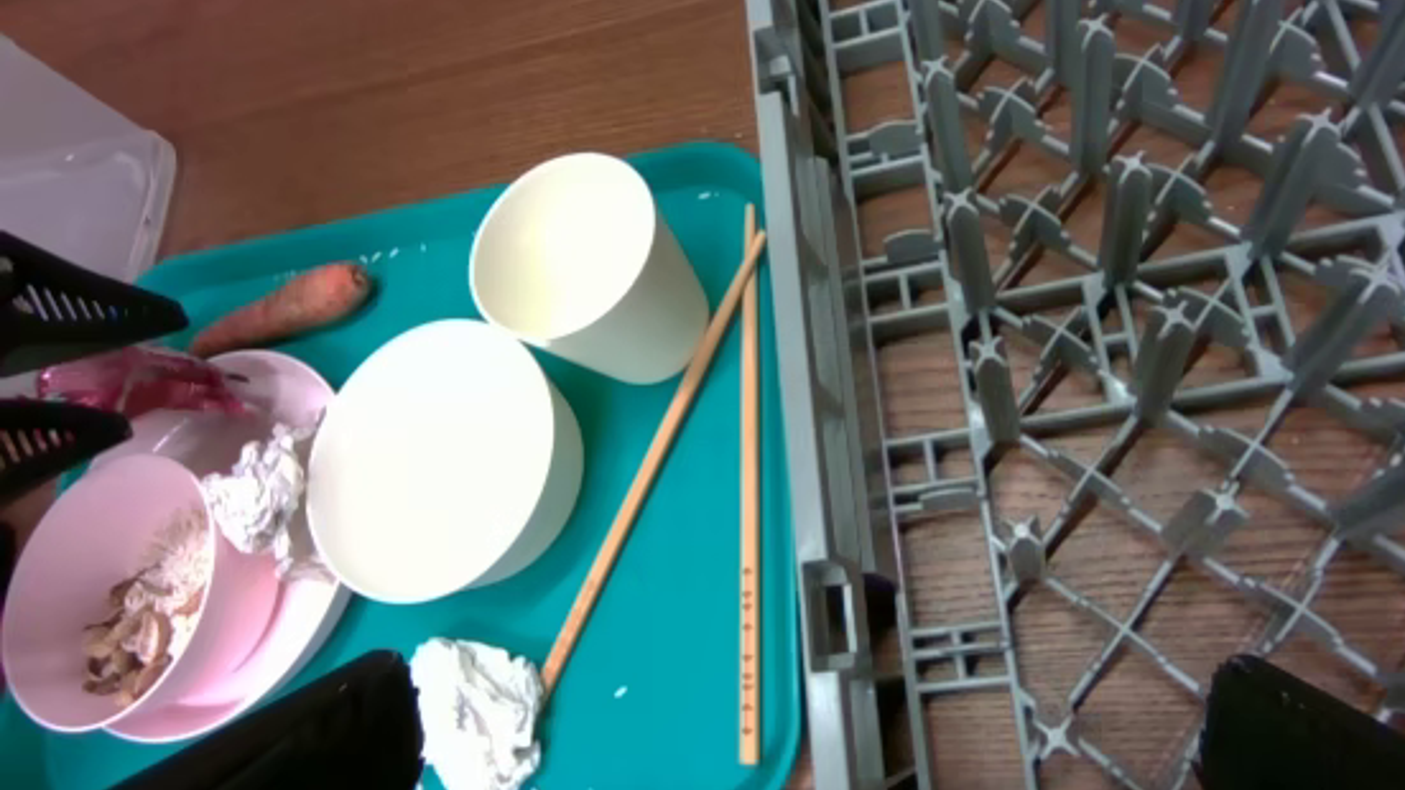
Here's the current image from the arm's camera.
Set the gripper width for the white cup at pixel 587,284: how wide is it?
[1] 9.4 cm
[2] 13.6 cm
1
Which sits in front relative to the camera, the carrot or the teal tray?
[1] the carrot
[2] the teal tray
2
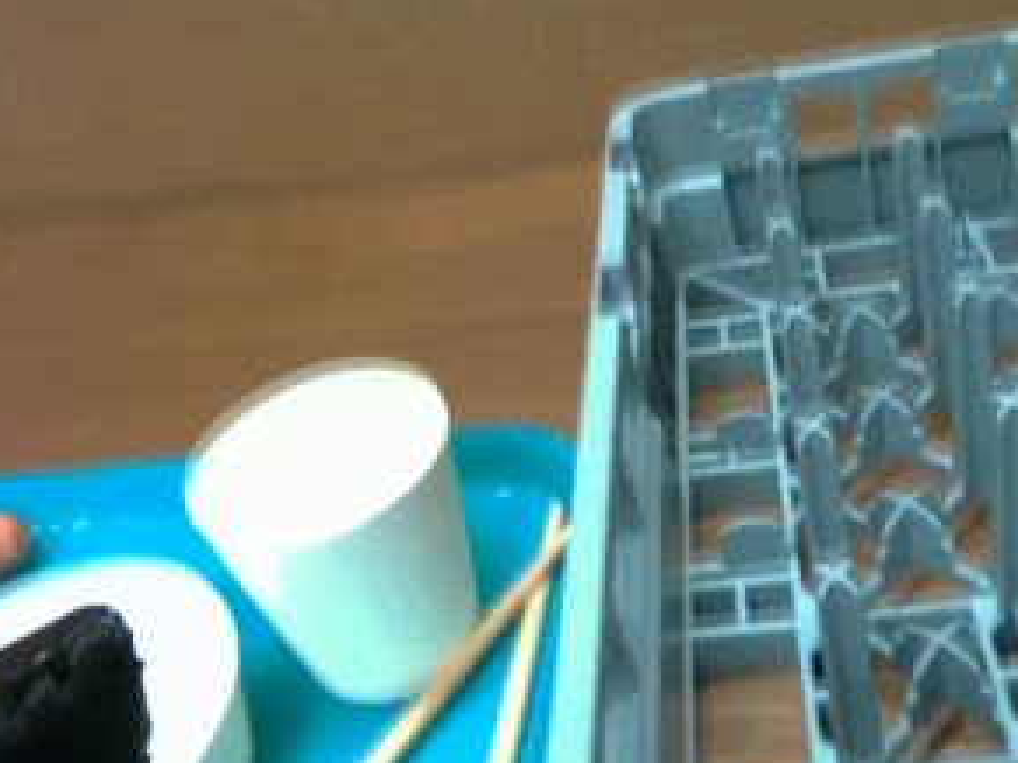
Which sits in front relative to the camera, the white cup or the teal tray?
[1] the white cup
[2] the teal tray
1
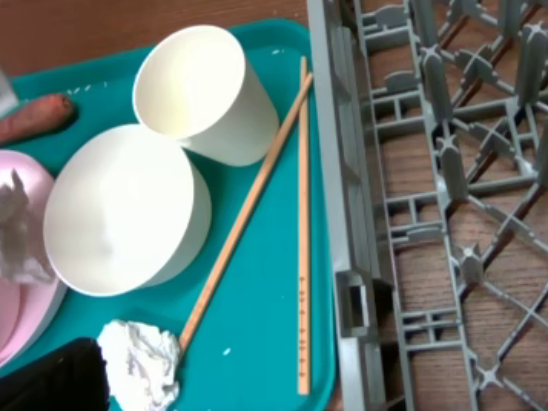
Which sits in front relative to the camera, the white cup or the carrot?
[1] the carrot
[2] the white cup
2
